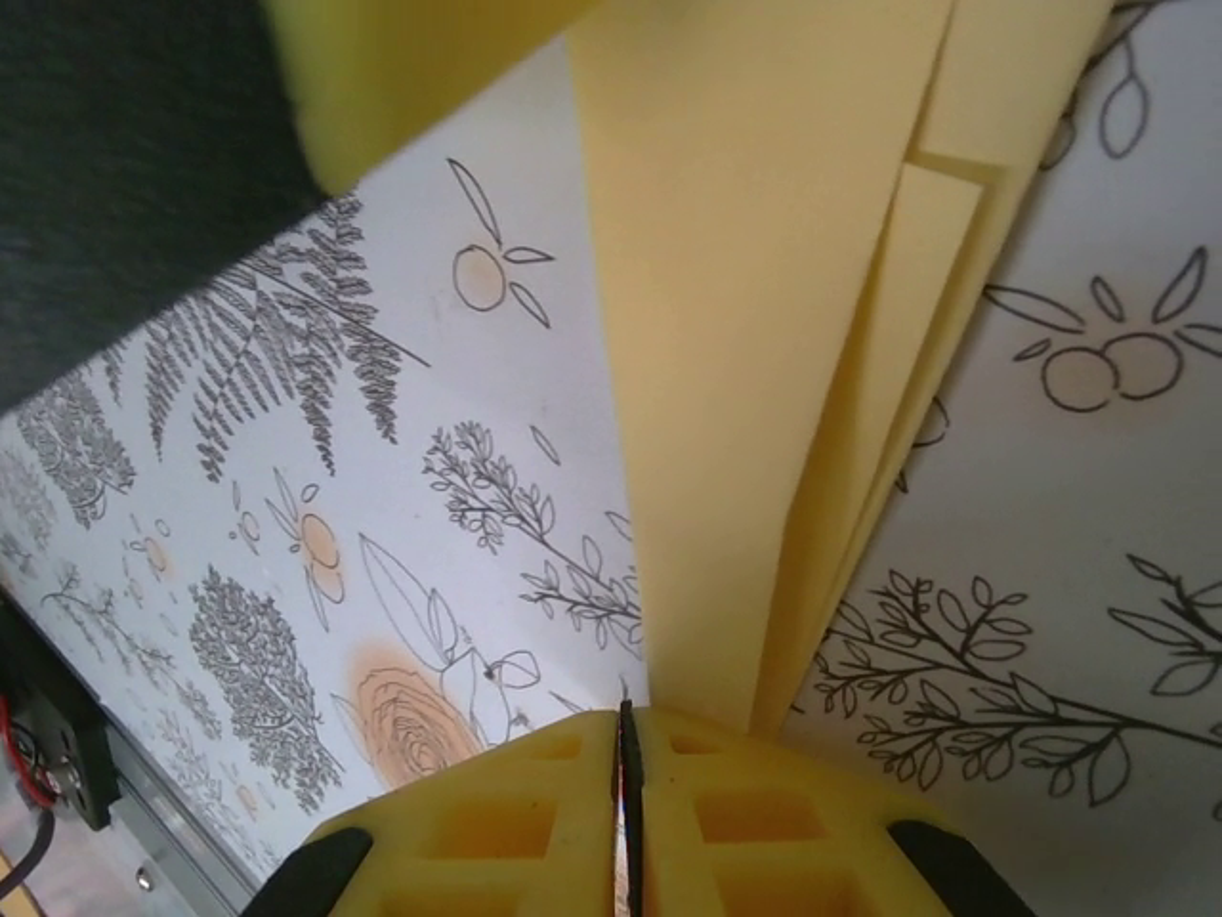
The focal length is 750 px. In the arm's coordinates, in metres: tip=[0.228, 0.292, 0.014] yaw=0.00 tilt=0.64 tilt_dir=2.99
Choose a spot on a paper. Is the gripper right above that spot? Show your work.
Paper: pixel (739, 170)
Going straight down, the gripper lands at: (647, 721)
Gap right in the picture ≈ 0.013 m
Gap up in the picture ≈ 0.067 m
Picture right, in the arm's axes = (cos(yaw), sin(yaw)) = (cos(0.00), sin(0.00)) = (1.000, 0.000)
Picture up, in the arm's axes = (-sin(yaw), cos(yaw)) = (0.000, 1.000)
Move = gap right · picture right + gap up · picture up = 0.013 · (1.000, 0.000) + 0.067 · (0.000, 1.000) = (0.013, 0.067) m
New position = tip + move = (0.228, 0.292) + (0.013, 0.067) = (0.241, 0.359) m
Length of the move = √(0.013² + 0.067²) = 0.068 m
Lined up (within 0.02 m)? 0.068 ≥ 0.02, so no
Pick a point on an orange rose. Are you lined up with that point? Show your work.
Orange rose: pixel (413, 726)
Going straight down, the gripper lands at: (647, 721)
Gap right in the picture ≈ -0.051 m
Gap up in the picture ≈ -0.025 m
Picture right, in the arm's axes = (cos(yaw), sin(yaw)) = (cos(0.00), sin(0.00)) = (1.000, 0.000)
Picture up, in the arm's axes = (-sin(yaw), cos(yaw)) = (0.000, 1.000)
Move = gap right · picture right + gap up · picture up = -0.051 · (1.000, 0.000) + (-0.025) · (0.000, 1.000) = (-0.051, -0.025) m
New position = tip + move = (0.228, 0.292) + (-0.051, -0.025) = (0.177, 0.267) m
Length of the move = √((-0.051)² + (-0.025)²) = 0.057 m
Lined up (within 0.02 m)? 0.057 ≥ 0.02, so no
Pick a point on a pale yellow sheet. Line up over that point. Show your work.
Pale yellow sheet: pixel (1012, 62)
Going straight down, the gripper lands at: (647, 721)
Gap right in the picture ≈ 0.033 m
Gap up in the picture ≈ 0.073 m
Picture right, in the arm's axes = (cos(yaw), sin(yaw)) = (cos(0.00), sin(0.00)) = (1.000, 0.000)
Picture up, in the arm's axes = (-sin(yaw), cos(yaw)) = (0.000, 1.000)
Move = gap right · picture right + gap up · picture up = 0.033 · (1.000, 0.000) + 0.073 · (0.000, 1.000) = (0.033, 0.073) m
New position = tip + move = (0.228, 0.292) + (0.033, 0.073) = (0.261, 0.365) m
Length of the move = √(0.033² + 0.073²) = 0.080 m
Lined up to begin with (within 0.02 m)? 0.080 ≥ 0.02, so no
